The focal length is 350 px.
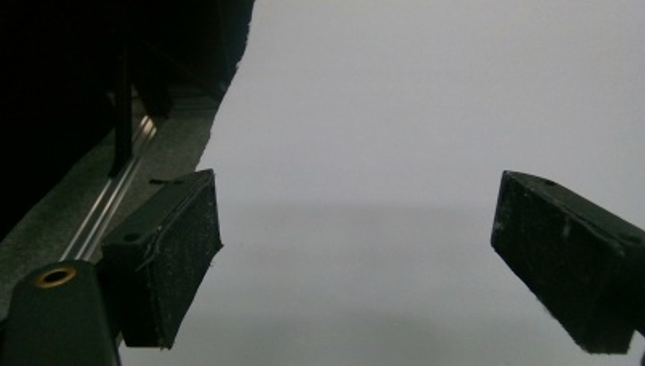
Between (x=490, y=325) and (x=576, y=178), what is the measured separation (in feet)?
0.33

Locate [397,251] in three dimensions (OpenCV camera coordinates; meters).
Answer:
(0.033, 0.031, 0.157)

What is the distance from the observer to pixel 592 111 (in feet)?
0.71

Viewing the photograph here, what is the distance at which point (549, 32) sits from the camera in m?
0.29

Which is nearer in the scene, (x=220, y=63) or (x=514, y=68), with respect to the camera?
(x=514, y=68)

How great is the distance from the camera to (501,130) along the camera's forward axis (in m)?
0.21

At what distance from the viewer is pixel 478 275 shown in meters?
0.15

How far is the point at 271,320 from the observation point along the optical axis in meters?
0.14

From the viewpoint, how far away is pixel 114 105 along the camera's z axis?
1.10 meters

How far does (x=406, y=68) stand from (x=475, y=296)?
0.592 ft

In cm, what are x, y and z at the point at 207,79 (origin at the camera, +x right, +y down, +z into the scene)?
(-38.4, -34.6, 116.0)

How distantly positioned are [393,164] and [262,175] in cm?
7.3

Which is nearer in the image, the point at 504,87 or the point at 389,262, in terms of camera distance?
the point at 389,262

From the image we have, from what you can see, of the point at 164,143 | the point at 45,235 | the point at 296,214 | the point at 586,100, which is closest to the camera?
the point at 296,214

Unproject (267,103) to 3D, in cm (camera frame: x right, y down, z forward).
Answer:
(-3.8, -5.5, 24.1)

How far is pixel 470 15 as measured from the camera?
1.049 ft

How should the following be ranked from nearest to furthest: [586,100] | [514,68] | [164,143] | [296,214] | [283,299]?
[283,299]
[296,214]
[586,100]
[514,68]
[164,143]

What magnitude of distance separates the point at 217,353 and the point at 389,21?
30.3 centimetres

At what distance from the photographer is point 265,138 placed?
8.47 inches

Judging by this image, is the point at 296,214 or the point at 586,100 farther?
the point at 586,100

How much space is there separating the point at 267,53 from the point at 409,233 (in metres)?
0.20

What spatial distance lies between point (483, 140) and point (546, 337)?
11.2 cm

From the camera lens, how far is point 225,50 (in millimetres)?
1062
